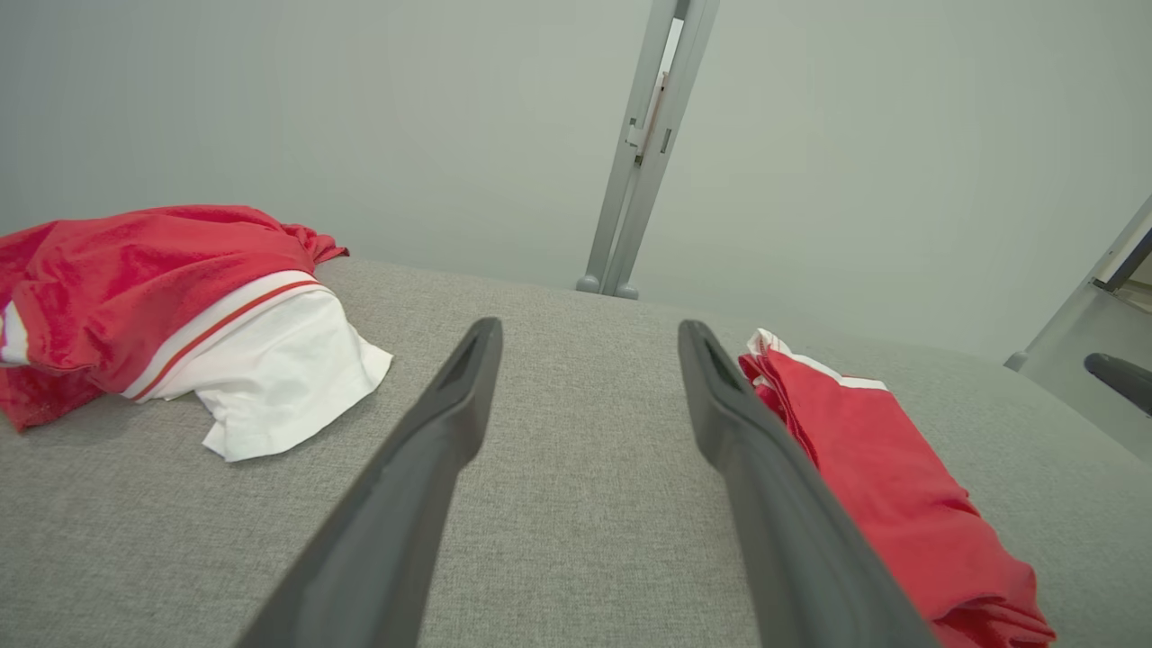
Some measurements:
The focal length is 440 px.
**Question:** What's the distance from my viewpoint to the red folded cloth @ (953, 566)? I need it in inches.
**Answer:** 7.6 in.

